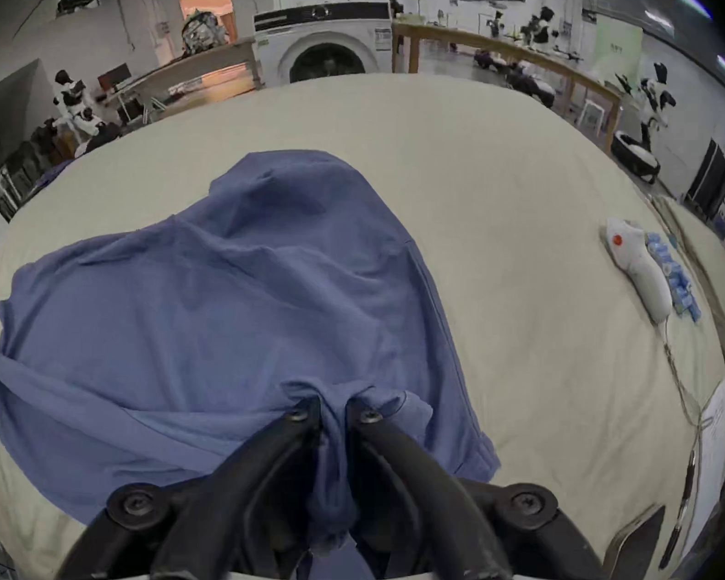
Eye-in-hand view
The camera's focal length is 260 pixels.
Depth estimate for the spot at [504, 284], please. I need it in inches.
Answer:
7.3 in
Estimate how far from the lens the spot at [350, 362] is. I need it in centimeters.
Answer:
17.7 cm
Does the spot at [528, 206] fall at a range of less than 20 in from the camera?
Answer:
yes
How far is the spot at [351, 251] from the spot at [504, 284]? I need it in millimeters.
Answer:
129 mm
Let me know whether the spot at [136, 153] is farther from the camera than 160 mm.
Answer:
yes
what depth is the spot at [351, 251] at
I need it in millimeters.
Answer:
222 mm
